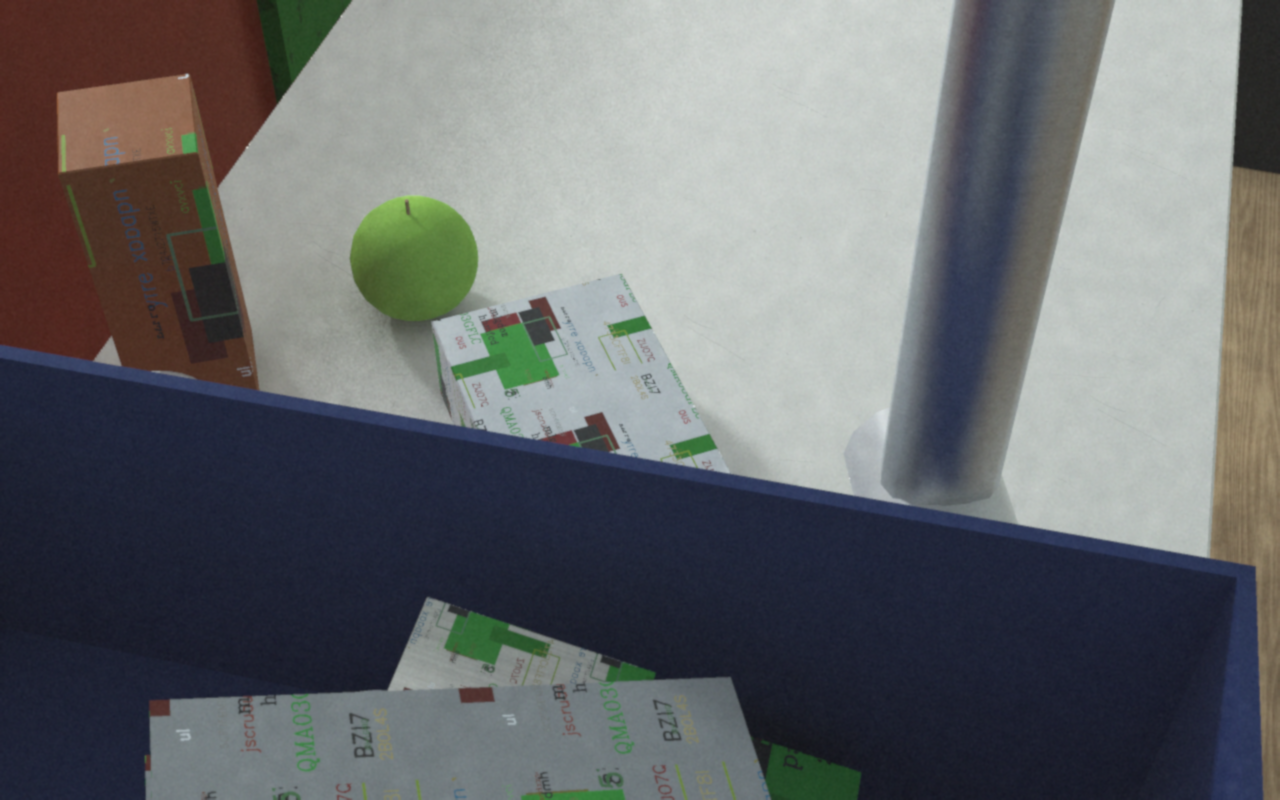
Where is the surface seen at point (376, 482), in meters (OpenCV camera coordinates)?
(-0.111, 0.035, 0.685)

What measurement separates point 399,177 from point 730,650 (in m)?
0.51

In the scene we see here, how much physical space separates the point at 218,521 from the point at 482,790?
23.2 centimetres

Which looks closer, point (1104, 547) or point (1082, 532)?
point (1104, 547)

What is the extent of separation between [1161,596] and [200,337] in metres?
0.54

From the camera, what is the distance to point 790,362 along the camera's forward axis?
0.99 m

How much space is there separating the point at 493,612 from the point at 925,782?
0.709 ft

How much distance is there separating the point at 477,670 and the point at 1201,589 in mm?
278

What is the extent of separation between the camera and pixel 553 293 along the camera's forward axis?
3.089 ft

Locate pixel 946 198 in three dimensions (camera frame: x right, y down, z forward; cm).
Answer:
(11.9, -7.8, 63.1)

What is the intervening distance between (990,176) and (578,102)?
0.60 m

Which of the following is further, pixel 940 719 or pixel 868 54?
pixel 868 54

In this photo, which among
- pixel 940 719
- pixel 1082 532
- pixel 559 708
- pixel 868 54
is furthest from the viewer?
pixel 868 54

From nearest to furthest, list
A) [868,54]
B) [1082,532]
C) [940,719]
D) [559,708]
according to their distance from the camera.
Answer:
[559,708] → [940,719] → [1082,532] → [868,54]

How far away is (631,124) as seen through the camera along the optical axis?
114.8 cm

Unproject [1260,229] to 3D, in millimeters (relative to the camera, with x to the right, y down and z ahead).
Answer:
(929, -255, 2435)

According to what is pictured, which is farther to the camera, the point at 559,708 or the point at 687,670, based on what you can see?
the point at 687,670

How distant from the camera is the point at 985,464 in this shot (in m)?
0.73

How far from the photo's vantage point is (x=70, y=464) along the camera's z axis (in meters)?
0.73

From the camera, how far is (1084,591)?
24.86 inches

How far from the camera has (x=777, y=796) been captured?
70.6cm

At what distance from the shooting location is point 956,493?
74.5 cm

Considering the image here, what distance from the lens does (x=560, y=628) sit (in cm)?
73.3
